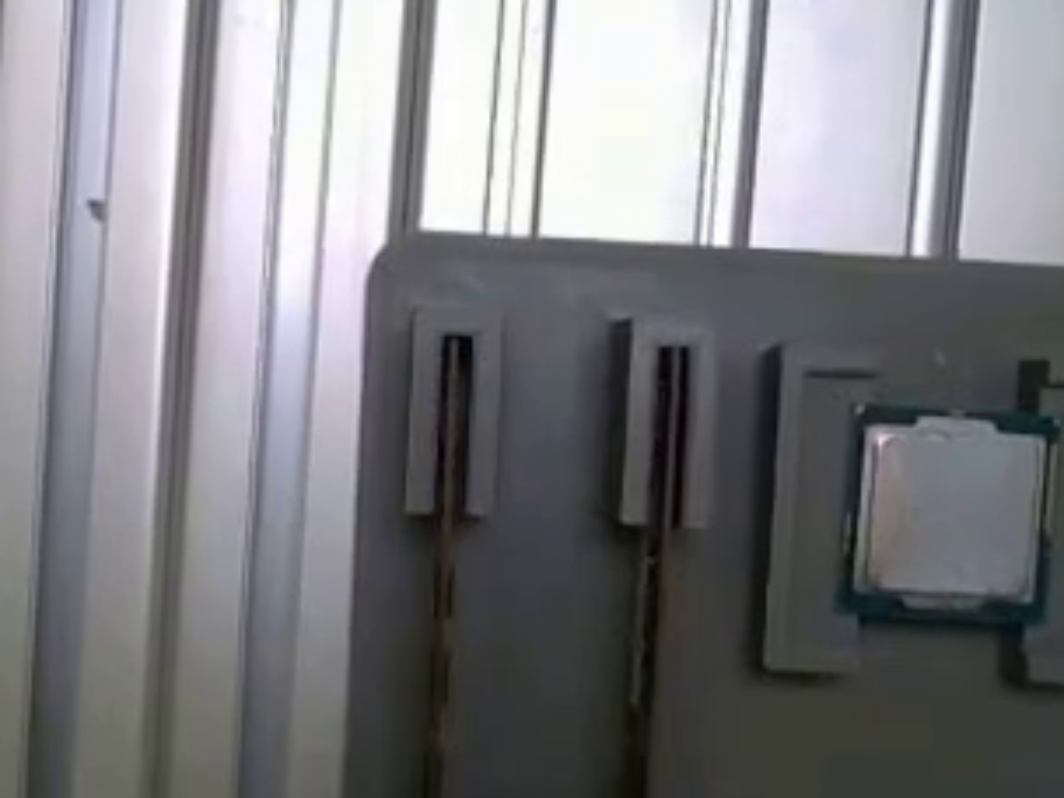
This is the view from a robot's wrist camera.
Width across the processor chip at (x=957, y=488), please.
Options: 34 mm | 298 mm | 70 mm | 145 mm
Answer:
34 mm
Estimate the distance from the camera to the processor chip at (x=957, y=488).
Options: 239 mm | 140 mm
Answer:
239 mm
